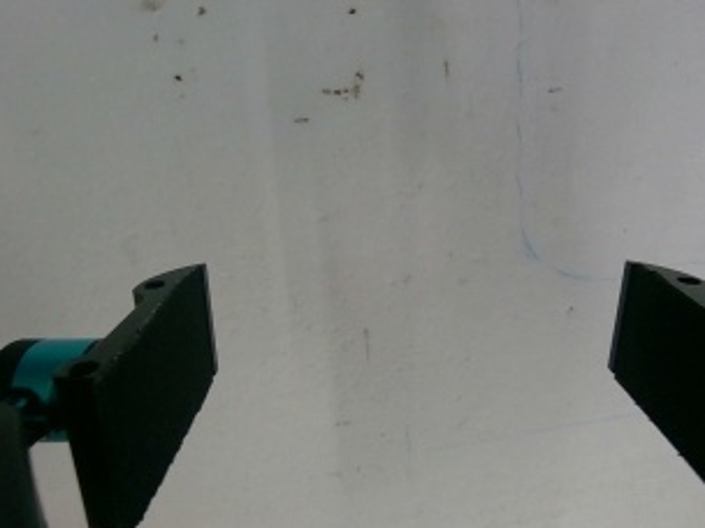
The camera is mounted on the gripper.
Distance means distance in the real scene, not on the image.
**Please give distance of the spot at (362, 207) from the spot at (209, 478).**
In the real scene, the spot at (362, 207) and the spot at (209, 478) are separated by 13.5 centimetres, point to point.

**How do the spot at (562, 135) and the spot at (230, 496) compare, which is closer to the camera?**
The spot at (562, 135) and the spot at (230, 496) differ in depth, and the closer of them is the spot at (562, 135).

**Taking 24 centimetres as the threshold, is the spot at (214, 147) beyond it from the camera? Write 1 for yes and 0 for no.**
0

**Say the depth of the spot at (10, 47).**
The estimated depth of the spot at (10, 47) from the camera is 15.4 centimetres.

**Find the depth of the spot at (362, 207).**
The spot at (362, 207) has a depth from the camera of 18.2 centimetres.

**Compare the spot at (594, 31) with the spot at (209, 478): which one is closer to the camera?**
The nearer to the camera, of the spot at (594, 31) and the spot at (209, 478), is the spot at (594, 31).

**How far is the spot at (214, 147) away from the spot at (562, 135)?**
The direct distance between the spot at (214, 147) and the spot at (562, 135) works out to 12.3 centimetres.

